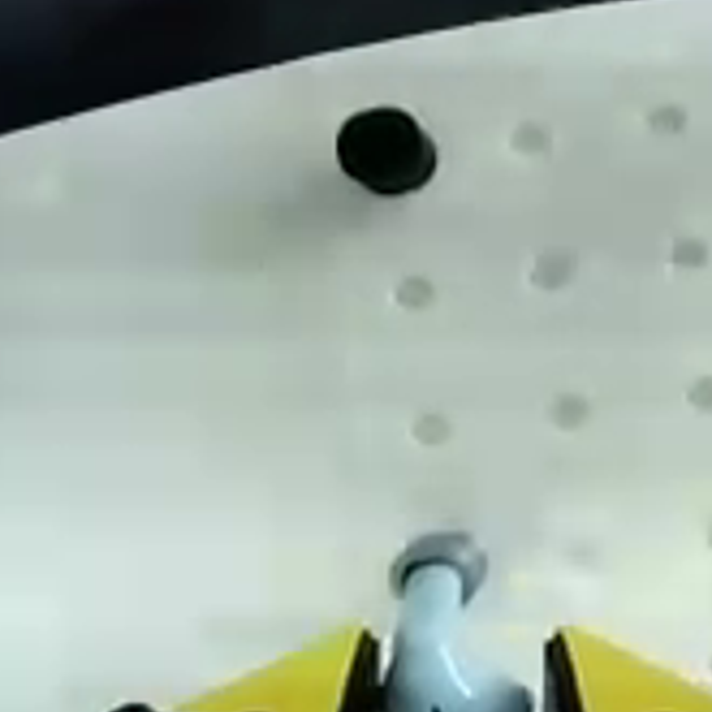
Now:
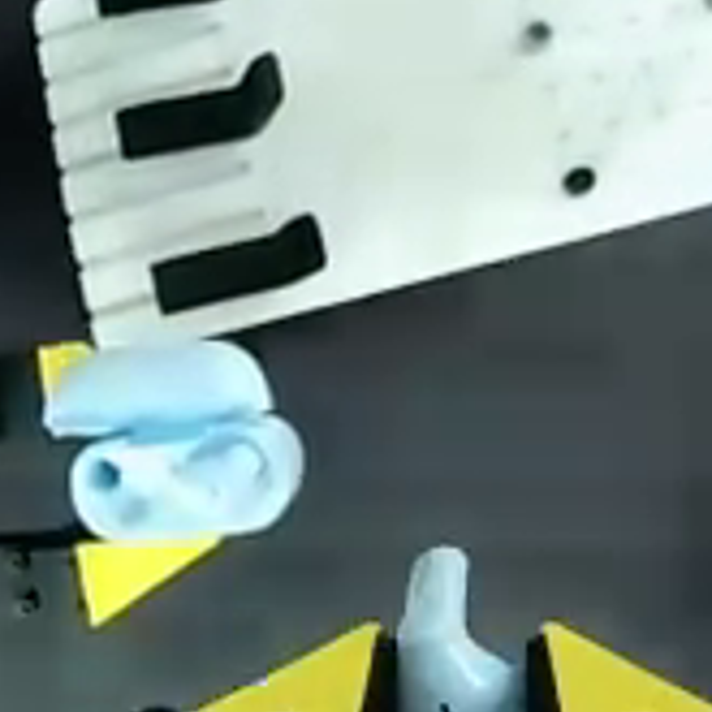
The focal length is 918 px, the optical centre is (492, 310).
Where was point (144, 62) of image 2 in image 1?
out of view
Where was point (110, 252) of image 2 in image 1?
out of view
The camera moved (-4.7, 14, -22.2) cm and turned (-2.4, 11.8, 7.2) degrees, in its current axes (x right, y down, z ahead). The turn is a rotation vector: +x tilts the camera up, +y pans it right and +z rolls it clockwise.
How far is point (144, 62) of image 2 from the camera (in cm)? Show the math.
Match in image 1: out of view, so can't triangulate
Depth by eye ≈ 34.1 cm
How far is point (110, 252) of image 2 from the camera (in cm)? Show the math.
Match in image 1: out of view, so can't triangulate
Depth by eye ≈ 33.9 cm
